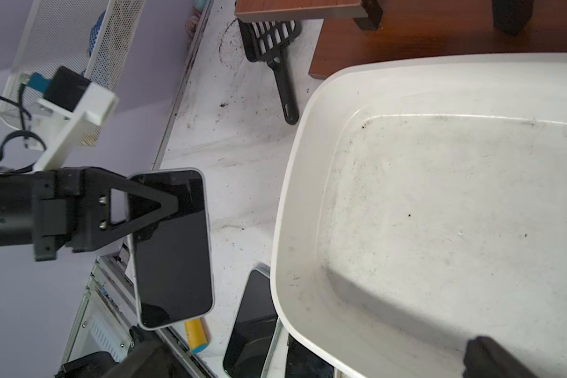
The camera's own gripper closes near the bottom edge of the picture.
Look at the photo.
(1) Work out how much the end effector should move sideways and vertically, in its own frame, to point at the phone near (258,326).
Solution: Go 8.1 cm left and 28.8 cm down.
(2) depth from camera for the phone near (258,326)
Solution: Roughly 44.9 cm from the viewpoint.
